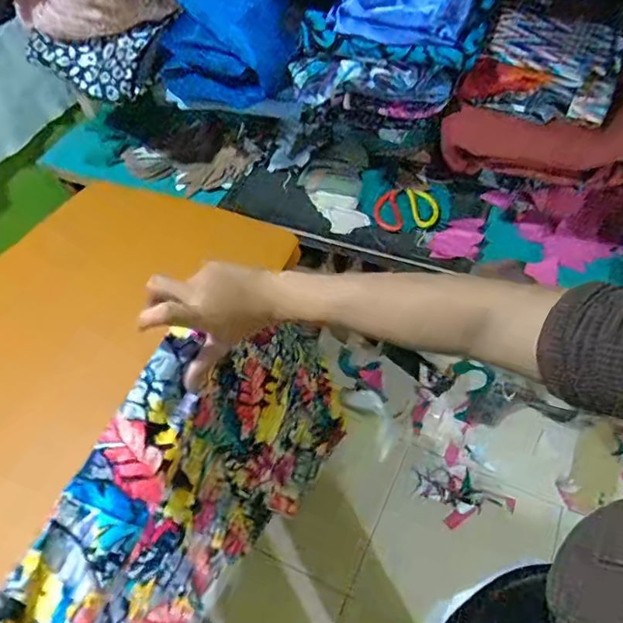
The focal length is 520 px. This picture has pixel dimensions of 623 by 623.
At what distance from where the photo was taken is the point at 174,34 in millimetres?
867

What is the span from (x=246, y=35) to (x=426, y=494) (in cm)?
106.1

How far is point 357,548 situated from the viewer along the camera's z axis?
120.0 cm

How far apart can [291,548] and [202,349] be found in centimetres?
88.7

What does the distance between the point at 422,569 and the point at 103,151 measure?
3.977 feet

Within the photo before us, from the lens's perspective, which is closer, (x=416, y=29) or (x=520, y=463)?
(x=416, y=29)

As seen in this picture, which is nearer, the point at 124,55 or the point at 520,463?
the point at 124,55

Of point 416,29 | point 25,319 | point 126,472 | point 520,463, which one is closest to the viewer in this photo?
point 126,472

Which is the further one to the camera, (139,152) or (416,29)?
(139,152)

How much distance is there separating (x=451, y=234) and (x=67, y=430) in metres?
0.781

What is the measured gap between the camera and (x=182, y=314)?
43.0 centimetres

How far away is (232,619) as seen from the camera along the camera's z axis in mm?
1133

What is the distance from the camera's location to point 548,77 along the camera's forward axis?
0.691m

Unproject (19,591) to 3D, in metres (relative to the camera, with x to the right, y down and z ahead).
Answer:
(-0.204, 0.197, 0.379)

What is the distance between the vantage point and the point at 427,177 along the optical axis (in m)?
1.066

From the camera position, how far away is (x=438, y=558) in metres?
1.196

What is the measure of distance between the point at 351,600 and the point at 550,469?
57.2 cm

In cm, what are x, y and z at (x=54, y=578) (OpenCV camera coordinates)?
(-18.5, 19.3, 38.9)

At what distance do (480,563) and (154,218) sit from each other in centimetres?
105.6

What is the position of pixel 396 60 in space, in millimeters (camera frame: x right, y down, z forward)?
(122, -356, 720)

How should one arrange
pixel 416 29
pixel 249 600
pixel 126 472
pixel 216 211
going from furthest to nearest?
pixel 249 600 > pixel 216 211 > pixel 416 29 > pixel 126 472

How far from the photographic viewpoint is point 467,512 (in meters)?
1.226

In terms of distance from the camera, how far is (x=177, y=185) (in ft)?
3.780
